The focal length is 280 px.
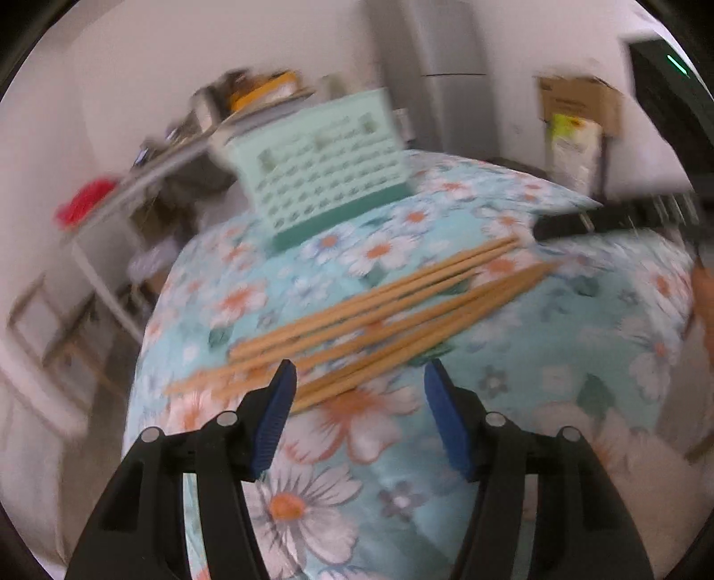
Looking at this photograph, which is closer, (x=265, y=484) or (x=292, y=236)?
(x=265, y=484)

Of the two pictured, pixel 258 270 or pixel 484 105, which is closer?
pixel 258 270

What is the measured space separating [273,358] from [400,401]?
0.083 metres

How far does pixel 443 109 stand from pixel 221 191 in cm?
151.5

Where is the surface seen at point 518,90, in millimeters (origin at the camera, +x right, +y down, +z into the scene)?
(1161, -1517, 1280)

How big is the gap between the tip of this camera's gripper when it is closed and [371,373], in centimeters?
0.9

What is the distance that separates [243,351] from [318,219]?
0.179 metres

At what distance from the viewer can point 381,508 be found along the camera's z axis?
82 millimetres

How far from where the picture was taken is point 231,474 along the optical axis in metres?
0.053

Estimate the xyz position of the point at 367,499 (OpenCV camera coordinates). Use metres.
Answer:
(0.004, 0.076, 0.085)

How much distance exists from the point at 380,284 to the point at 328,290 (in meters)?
0.041

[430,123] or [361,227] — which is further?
[430,123]

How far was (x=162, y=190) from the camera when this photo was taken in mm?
1492

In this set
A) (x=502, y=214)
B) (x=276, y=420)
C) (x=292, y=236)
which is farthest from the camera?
(x=292, y=236)

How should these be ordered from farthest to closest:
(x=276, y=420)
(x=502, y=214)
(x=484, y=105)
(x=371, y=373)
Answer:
1. (x=484, y=105)
2. (x=502, y=214)
3. (x=371, y=373)
4. (x=276, y=420)

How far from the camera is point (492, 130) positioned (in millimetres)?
1643

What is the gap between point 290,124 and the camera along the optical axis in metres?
0.235

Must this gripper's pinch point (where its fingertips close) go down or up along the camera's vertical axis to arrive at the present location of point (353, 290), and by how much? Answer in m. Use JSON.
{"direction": "up", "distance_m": 0.043}

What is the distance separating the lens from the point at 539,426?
9.0 cm

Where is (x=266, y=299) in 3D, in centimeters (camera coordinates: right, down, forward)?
(-7.6, -0.1, 22.1)

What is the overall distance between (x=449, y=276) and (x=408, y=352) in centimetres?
6.9

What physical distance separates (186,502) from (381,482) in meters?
0.102

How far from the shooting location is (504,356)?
122 millimetres

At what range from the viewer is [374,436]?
0.106 m

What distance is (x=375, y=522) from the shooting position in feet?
0.256

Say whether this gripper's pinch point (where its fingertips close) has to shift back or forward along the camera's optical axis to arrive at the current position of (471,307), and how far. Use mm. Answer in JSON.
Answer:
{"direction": "forward", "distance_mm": 23}

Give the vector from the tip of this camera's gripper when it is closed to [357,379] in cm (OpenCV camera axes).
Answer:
(0.0, 0.4, 0.2)
